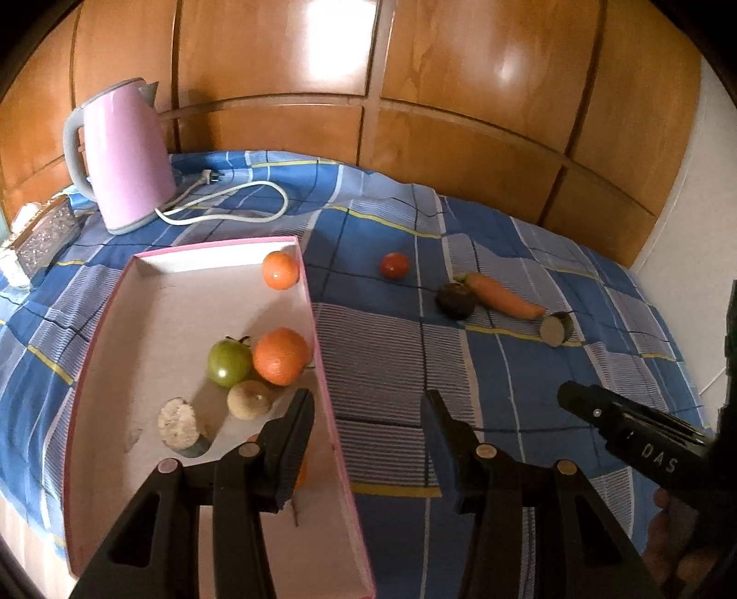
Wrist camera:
- Which is it in the photo: is the red tomato at column 395, row 265 to the left or to the right of the green tomato at column 229, row 365?
= right
- compared to the red tomato at column 395, row 265, is the pink-rimmed tray at column 325, row 392 farther from or closer to the camera?
= closer
- Does the red tomato at column 395, row 265 need to move down or up in the image so that it reaches the pink-rimmed tray at column 325, row 392?
= down
- With respect to the picture, does the green tomato at column 229, row 365 head down or up to reach the red tomato at column 395, row 265?
= up
- Fingers open to 7 cm. Is the red tomato at column 395, row 265 narrow enough for them? Yes or no?
= Yes
